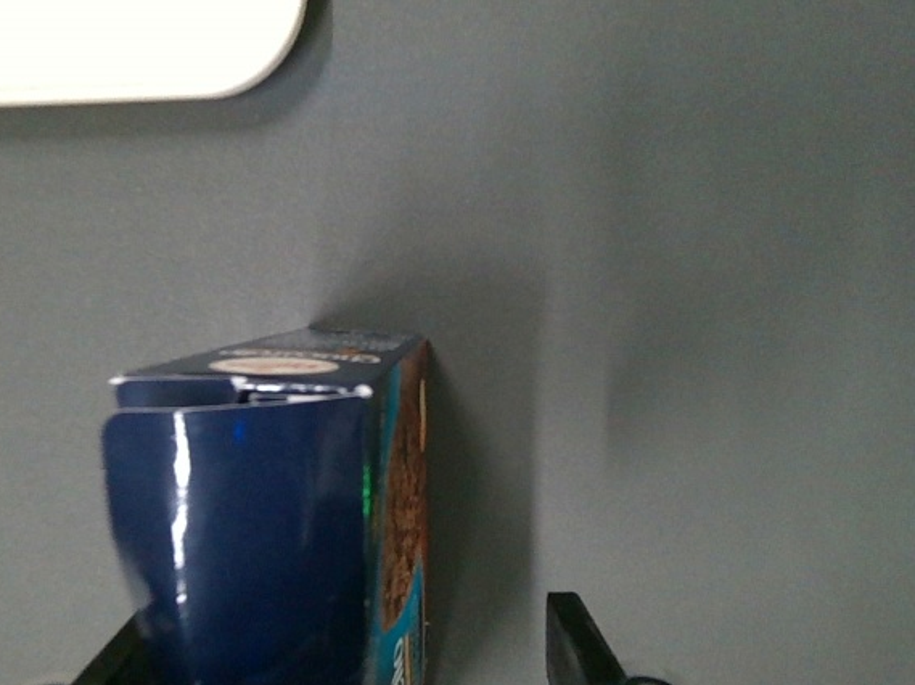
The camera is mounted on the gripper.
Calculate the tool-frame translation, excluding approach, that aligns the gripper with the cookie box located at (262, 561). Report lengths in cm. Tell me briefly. Approximately 1.0 cm left and 3.8 cm up.
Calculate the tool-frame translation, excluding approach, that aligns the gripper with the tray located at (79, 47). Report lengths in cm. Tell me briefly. Approximately 9.4 cm left and 15.8 cm up.
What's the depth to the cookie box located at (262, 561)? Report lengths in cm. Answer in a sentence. It's roughly 9.5 cm from the lens.
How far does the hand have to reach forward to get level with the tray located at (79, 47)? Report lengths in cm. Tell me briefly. 6.8 cm.
